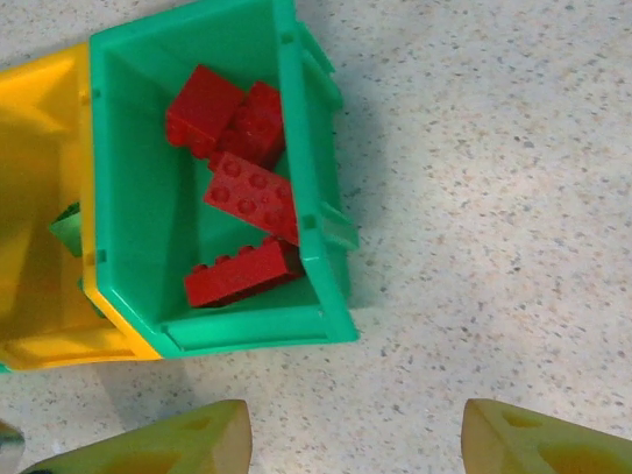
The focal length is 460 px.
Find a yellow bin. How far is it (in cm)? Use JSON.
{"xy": [35, 322], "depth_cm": 30.8}
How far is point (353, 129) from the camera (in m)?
0.284
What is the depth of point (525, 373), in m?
0.241
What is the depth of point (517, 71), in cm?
25.8
